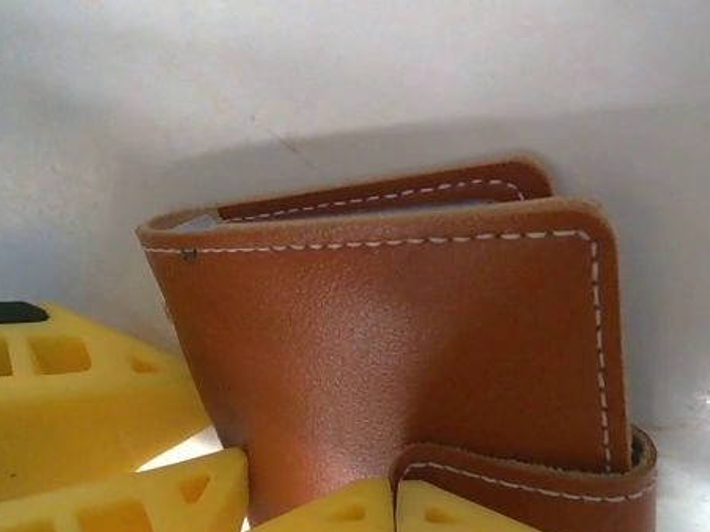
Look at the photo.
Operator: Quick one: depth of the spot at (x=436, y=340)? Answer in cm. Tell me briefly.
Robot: It's about 8.3 cm away.
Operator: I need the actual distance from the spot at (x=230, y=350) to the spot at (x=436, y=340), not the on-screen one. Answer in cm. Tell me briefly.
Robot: Around 3.9 cm, point to point.
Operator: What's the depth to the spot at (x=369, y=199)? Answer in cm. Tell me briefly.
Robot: Roughly 9.6 cm.
